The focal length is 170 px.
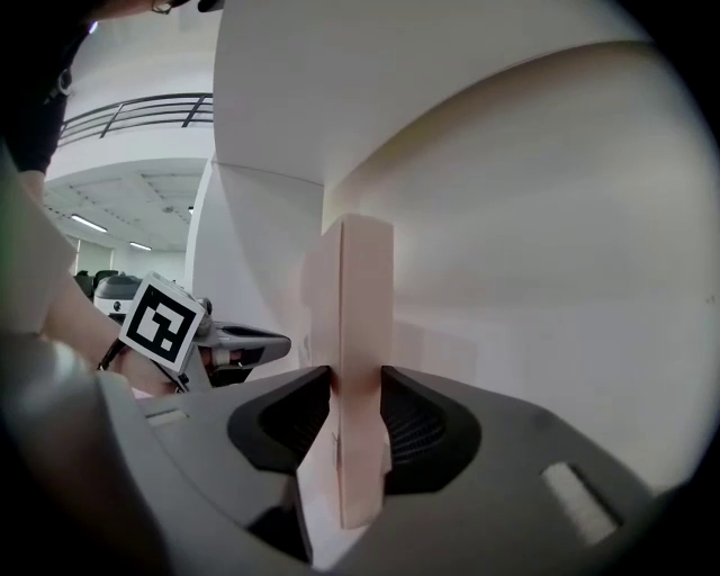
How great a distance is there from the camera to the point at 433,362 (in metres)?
0.18

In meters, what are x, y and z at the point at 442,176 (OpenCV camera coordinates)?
(0.107, -0.138, 0.182)

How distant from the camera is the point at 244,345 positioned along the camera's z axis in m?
0.16

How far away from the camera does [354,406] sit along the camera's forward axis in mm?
94

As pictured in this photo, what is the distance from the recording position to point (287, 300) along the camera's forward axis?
288 mm

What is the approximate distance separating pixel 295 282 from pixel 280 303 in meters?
0.04

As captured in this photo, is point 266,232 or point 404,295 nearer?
point 404,295

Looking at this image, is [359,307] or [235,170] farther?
[235,170]

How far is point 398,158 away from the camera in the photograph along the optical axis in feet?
0.82

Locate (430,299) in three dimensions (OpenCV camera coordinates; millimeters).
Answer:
(87, 19, 198)

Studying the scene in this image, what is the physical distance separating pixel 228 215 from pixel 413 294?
316 mm

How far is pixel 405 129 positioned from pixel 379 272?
305 millimetres

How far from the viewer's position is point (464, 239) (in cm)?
16.3

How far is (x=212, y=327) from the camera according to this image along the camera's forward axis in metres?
0.16

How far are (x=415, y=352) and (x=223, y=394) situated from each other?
209mm

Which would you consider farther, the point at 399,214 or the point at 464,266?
the point at 399,214

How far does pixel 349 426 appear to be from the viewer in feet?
0.31
